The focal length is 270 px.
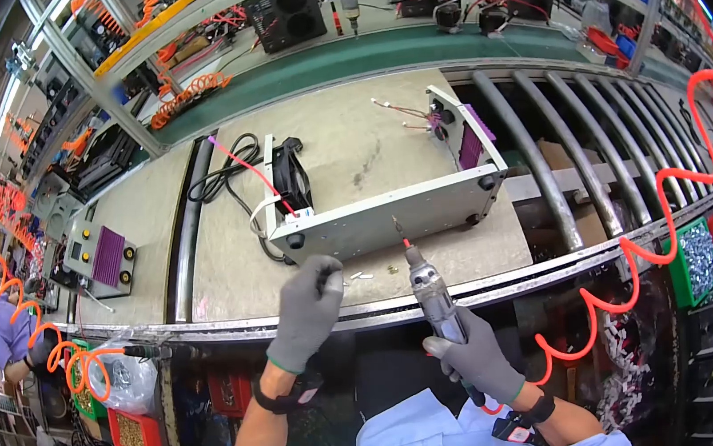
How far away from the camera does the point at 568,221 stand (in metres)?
0.441

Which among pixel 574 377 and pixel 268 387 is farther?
pixel 574 377

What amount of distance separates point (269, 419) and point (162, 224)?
61.8 centimetres

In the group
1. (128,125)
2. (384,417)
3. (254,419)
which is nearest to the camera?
(254,419)

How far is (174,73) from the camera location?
1.214 metres

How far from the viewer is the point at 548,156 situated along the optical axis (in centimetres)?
94.8

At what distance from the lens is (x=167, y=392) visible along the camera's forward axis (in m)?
0.428

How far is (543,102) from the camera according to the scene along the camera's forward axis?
59.9 centimetres

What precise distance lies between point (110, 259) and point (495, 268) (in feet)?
2.950

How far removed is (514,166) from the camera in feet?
3.652

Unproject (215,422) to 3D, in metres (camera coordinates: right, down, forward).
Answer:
(-0.485, 0.671, 0.652)

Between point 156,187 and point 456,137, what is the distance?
87.9 cm

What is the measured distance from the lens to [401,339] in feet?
1.715

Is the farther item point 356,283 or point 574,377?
point 574,377

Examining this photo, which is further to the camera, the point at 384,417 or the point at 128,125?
the point at 128,125

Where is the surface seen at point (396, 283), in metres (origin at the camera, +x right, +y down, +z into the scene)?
(0.068, 0.102, 0.452)

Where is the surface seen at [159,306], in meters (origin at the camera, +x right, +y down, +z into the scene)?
(-0.490, 0.201, 0.525)

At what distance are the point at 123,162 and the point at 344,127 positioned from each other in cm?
98.9

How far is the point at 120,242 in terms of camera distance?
1.797ft

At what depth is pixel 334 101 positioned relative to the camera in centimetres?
69.9

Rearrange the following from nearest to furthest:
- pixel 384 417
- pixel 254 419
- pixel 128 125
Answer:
1. pixel 254 419
2. pixel 384 417
3. pixel 128 125

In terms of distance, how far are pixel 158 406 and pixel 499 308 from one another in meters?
0.866

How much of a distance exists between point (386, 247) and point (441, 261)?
0.102 meters
